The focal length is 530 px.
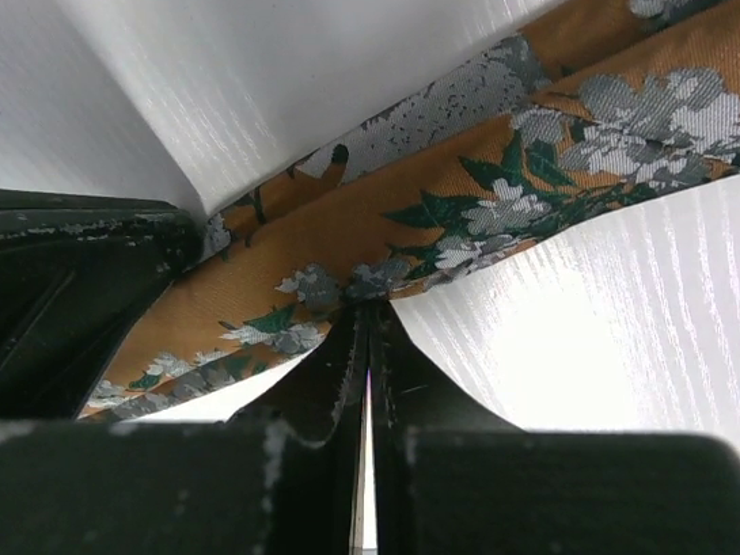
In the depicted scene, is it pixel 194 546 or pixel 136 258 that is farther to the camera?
pixel 136 258

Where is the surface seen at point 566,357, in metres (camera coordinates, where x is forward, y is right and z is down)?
(0.166, 0.064, 0.026)

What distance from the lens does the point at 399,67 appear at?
12.6 cm

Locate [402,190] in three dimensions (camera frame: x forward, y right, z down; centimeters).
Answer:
(13.1, 0.8, -2.1)

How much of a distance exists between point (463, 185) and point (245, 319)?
74 millimetres

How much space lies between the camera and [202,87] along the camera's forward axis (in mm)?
137

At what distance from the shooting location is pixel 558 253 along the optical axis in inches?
5.77

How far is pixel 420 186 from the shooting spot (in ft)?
0.424

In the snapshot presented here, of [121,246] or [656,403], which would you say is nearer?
[121,246]

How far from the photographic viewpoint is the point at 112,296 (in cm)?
12.2

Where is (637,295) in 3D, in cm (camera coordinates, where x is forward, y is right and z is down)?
(15.0, 7.8, 0.5)

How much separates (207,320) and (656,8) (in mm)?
136

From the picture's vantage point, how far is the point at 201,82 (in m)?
0.136

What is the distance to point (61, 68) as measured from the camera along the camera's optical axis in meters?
0.140

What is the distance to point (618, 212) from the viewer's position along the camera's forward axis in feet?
0.451

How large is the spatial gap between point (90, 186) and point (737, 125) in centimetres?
17.2

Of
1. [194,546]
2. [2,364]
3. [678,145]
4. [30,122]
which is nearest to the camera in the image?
[194,546]

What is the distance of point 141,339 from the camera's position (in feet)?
0.509

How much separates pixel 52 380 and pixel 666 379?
173 mm

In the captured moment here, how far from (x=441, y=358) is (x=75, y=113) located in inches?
5.22

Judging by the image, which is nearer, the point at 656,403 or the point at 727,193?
the point at 727,193

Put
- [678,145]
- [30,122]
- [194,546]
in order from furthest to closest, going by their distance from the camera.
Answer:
[30,122] → [678,145] → [194,546]

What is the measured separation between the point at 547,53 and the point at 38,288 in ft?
0.387
